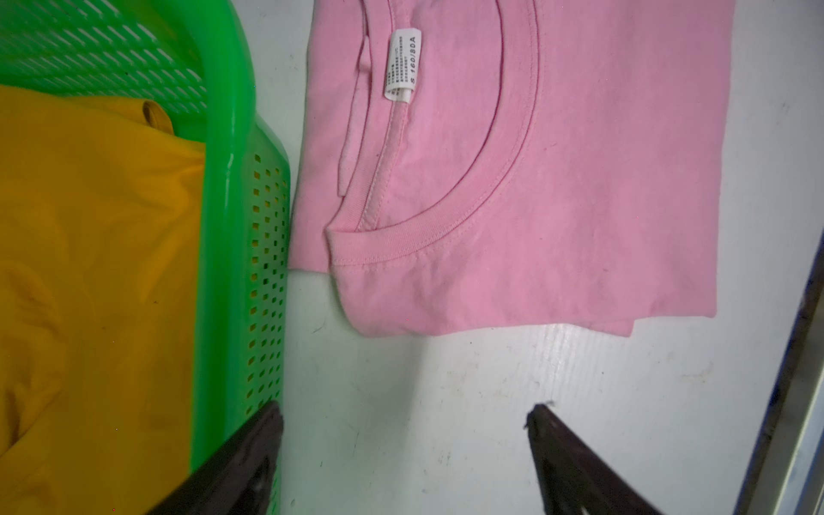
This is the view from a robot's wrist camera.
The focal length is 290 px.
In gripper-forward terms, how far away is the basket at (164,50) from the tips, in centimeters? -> Roughly 9.9 cm.
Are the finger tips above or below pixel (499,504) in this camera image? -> The finger tips appear above pixel (499,504) in the camera image.
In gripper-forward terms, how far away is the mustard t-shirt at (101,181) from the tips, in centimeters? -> Roughly 10.2 cm.
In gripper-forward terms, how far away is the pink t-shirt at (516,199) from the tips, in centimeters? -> Roughly 9.5 cm.
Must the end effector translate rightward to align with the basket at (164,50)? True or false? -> False
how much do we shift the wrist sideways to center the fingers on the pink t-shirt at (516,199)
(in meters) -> Something like 0.061 m to the right.
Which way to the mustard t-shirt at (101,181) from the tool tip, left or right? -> Left!
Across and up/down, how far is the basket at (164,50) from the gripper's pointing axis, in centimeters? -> The alignment correction needed for the basket at (164,50) in the end effector's frame is 11.5 cm to the left and 10.6 cm up.
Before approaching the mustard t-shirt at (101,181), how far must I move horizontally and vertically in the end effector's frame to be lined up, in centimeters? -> The gripper should go 17.5 cm to the left and 4.8 cm up.
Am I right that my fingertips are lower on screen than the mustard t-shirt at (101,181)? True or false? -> True.
